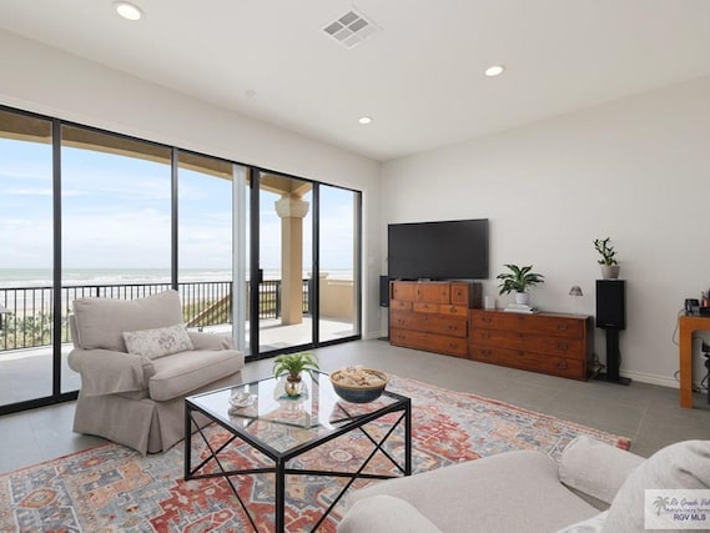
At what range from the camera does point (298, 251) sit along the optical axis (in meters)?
4.92

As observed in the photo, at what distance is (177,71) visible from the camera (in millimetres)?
3095

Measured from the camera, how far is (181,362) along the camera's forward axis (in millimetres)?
2374

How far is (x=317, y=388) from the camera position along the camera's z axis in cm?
213

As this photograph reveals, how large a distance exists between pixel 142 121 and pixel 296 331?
299 cm

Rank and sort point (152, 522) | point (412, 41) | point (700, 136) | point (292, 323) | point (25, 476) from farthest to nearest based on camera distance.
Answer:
point (292, 323) > point (700, 136) > point (412, 41) > point (25, 476) > point (152, 522)

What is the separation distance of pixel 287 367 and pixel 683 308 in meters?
3.67

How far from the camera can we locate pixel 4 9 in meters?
2.30

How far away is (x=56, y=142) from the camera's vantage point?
2866 mm

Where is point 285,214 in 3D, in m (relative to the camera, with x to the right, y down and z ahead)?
(-0.91, -0.67, 4.71)

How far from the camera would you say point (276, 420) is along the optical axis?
5.63 ft

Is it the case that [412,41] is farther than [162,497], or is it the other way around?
[412,41]

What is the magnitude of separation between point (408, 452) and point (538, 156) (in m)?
3.75

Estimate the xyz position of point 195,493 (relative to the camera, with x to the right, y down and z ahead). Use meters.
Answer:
(-0.78, 1.10, 1.76)

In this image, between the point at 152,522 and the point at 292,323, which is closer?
the point at 152,522

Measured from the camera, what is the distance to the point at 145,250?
3.50m

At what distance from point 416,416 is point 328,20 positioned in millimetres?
2852

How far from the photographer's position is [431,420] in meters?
2.67

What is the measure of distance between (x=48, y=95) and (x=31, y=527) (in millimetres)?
2852

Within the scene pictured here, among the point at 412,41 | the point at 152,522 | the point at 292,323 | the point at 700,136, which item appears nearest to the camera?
the point at 152,522

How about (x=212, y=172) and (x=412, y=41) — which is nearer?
(x=412, y=41)

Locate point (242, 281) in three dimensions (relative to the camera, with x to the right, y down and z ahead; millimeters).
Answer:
(-1284, 170, 4147)

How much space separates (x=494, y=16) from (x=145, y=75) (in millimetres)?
2840
